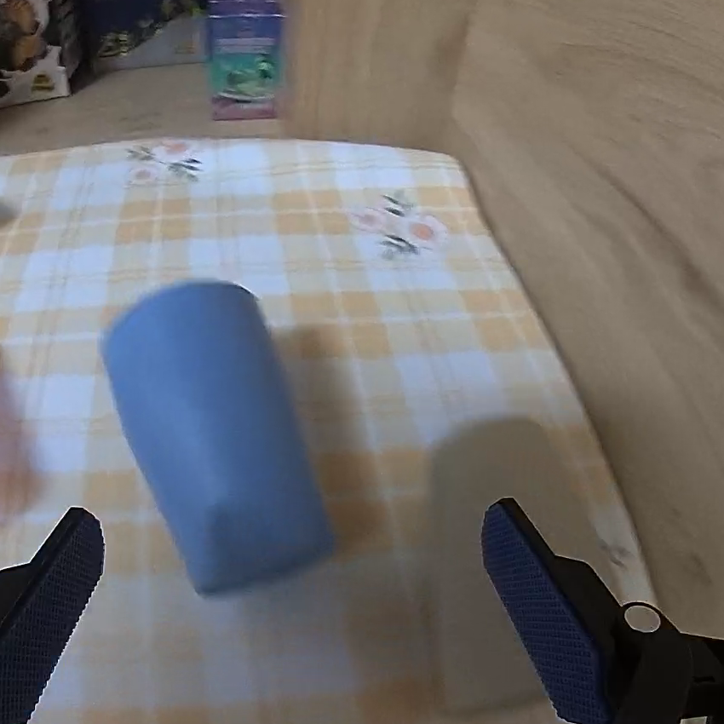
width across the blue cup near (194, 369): 6.3 centimeters
